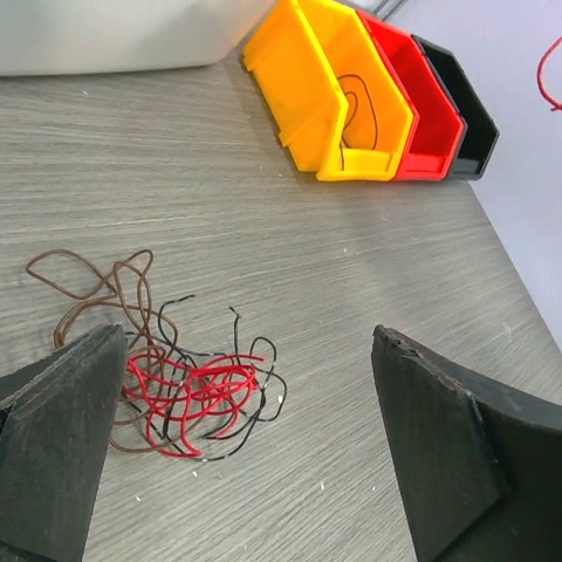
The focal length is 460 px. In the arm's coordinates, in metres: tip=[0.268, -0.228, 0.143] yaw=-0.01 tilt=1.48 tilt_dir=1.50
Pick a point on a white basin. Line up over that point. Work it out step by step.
White basin: at (72, 35)
Going straight down, the gripper lands at: (111, 430)
Offset right in the picture ≈ -0.081 m
Offset up in the picture ≈ 0.200 m
Picture right, in the arm's axes = (cos(yaw), sin(yaw)) = (cos(-0.01), sin(-0.01)) = (1.000, -0.010)
Picture up, in the arm's axes = (-sin(yaw), cos(yaw)) = (0.010, 1.000)
Move = offset right × picture right + offset up × picture up = -0.081 × (1.000, -0.010) + 0.200 × (0.010, 1.000) = (-0.079, 0.201) m
Target = tip + move = (0.268, -0.228) + (-0.079, 0.201) = (0.189, -0.027) m
Length of the move = √((-0.079)² + 0.201²) = 0.216 m
Lined up before moving (within 0.02 m)? 0.216 ≥ 0.02, so no
